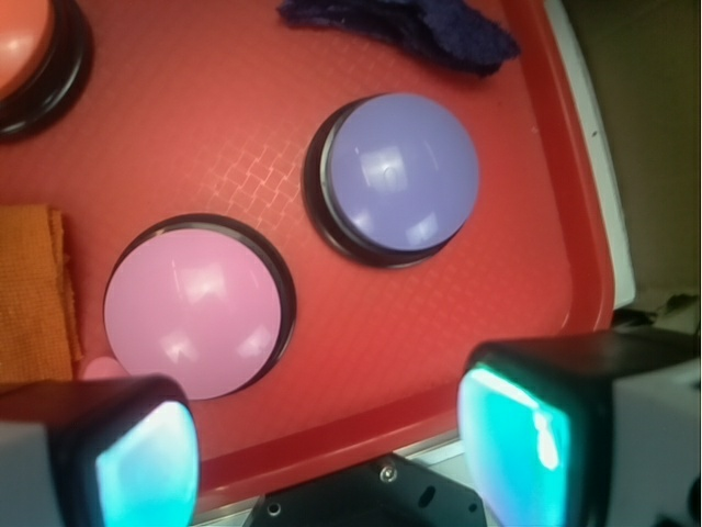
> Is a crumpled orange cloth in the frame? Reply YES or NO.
YES
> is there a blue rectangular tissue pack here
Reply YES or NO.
NO
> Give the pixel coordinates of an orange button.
(24, 45)
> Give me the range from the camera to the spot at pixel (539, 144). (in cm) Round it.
21cm
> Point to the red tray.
(221, 132)
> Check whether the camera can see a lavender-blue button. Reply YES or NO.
YES
